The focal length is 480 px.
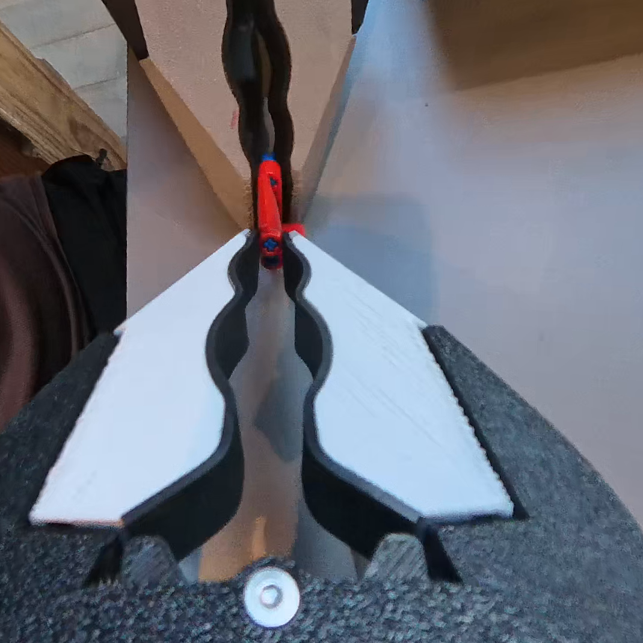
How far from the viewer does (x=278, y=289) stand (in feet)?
0.551

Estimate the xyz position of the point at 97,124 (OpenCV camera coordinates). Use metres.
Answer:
(-0.419, -0.366, 0.829)

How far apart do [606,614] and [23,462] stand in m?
0.076

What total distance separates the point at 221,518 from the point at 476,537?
3.6cm

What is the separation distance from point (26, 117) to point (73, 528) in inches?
30.21

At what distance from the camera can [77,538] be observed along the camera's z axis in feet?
0.198

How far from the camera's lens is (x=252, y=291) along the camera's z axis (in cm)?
13.3

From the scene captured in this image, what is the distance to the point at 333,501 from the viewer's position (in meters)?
0.075

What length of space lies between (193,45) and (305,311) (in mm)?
83

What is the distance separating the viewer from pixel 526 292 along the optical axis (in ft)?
0.516

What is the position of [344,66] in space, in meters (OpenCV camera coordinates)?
(0.006, -0.079, 0.144)

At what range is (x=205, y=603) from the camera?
0.052 m

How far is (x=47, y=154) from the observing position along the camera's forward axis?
673 millimetres

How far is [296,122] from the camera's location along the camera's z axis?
0.143 m

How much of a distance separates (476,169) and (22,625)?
0.547ft

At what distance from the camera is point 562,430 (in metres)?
0.148

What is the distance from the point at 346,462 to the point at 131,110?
0.604 feet

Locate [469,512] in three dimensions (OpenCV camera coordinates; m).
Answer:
(0.019, 0.025, 0.069)
